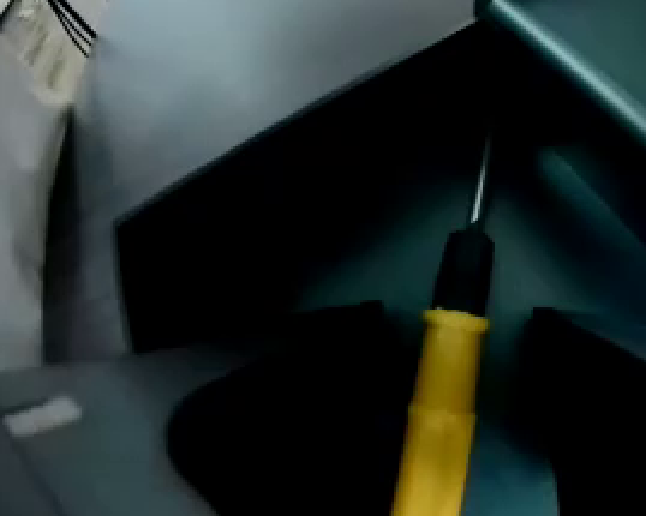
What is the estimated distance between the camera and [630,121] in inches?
2.04

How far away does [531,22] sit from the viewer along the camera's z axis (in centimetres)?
6.5

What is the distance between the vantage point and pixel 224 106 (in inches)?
7.34

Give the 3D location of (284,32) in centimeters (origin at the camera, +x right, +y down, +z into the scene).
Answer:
(-3.0, -12.8, 19.4)

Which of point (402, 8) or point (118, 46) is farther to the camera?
point (118, 46)

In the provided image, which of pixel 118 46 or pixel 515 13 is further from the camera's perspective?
pixel 118 46

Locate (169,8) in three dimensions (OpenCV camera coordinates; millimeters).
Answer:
(-136, -181, 252)

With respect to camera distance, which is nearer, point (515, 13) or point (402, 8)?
point (515, 13)

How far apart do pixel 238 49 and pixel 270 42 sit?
0.067 feet

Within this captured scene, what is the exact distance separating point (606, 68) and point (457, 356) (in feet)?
0.286

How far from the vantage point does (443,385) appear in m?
0.104

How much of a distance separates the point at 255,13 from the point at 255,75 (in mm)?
64

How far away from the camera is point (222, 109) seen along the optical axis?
186 mm

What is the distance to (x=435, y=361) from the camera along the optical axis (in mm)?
106

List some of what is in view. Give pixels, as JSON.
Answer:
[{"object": "screwdriver", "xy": [428, 457]}]

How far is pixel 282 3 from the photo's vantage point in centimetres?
20.7

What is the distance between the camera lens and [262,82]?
0.602ft

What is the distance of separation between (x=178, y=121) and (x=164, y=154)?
0.021 metres
